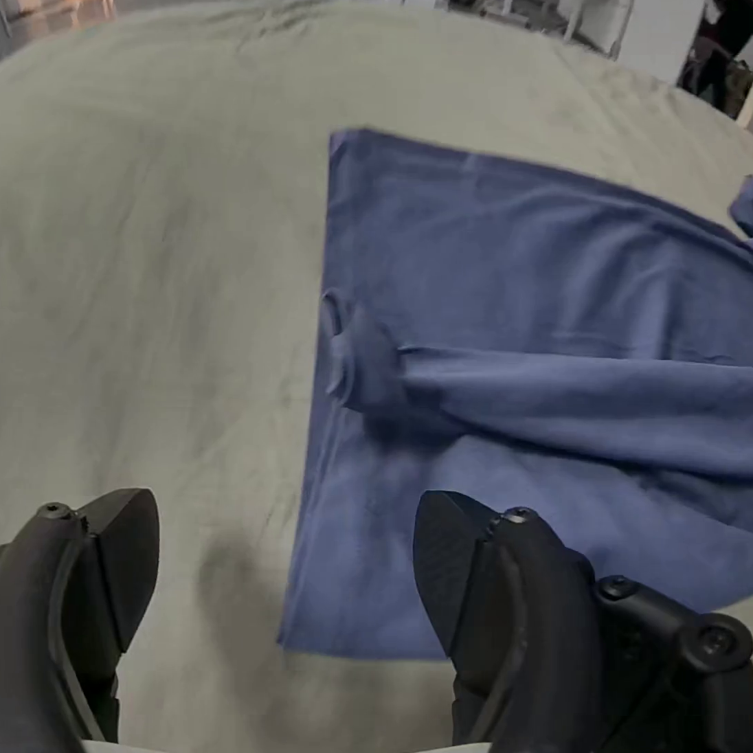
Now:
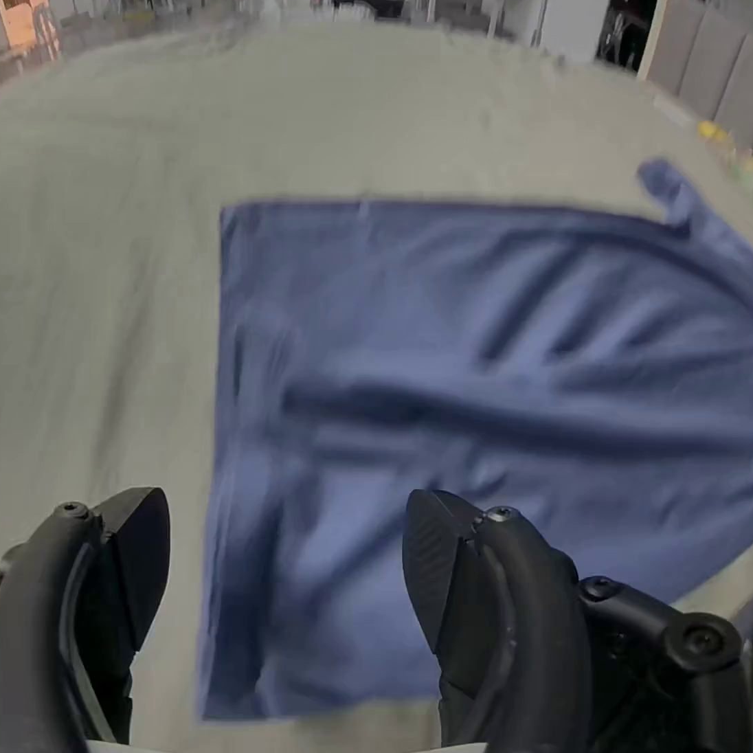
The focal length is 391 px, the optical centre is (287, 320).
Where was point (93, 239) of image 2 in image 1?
[22, 368]
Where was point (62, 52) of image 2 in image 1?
[115, 7]
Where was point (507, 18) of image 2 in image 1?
[585, 24]
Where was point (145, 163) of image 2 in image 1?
[122, 215]
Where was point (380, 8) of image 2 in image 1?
out of view
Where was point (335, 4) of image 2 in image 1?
out of view
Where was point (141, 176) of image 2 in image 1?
[110, 244]
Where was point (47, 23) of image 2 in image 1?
out of view
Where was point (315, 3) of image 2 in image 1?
out of view
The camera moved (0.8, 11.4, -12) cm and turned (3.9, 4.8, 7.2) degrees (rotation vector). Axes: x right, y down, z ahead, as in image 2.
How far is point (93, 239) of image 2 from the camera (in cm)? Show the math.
Match in image 1: (22, 368)
Lens distortion: too large to triangulate
Depth ≈ 27.3 cm
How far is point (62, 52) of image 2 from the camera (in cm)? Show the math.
Match in image 1: (115, 7)
Lens distortion: too large to triangulate
Depth ≈ 337.8 cm
